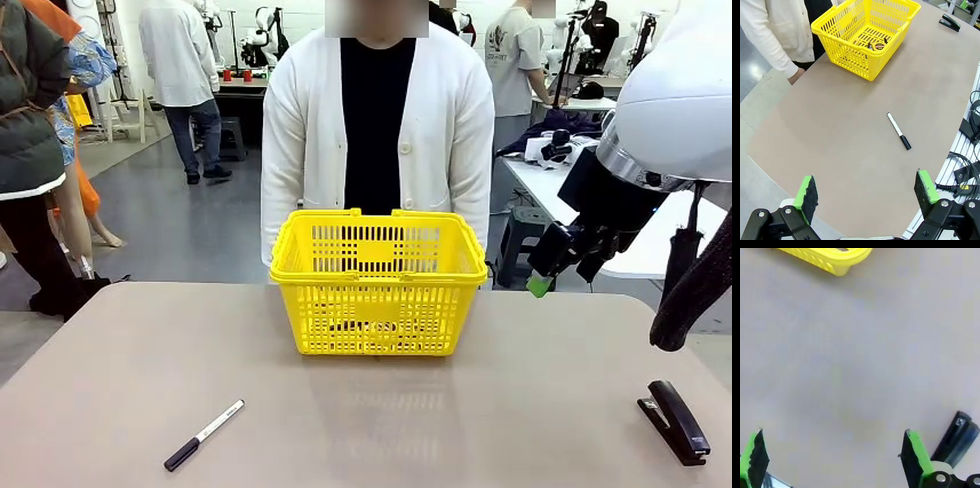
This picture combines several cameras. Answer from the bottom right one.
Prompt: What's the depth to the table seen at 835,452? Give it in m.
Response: 0.407 m

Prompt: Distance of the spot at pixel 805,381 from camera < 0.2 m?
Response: No

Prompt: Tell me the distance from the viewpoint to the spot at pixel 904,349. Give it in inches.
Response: 15.7 in

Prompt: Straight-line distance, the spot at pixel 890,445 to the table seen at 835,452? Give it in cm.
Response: 9.4 cm

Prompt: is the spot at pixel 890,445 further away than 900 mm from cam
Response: No

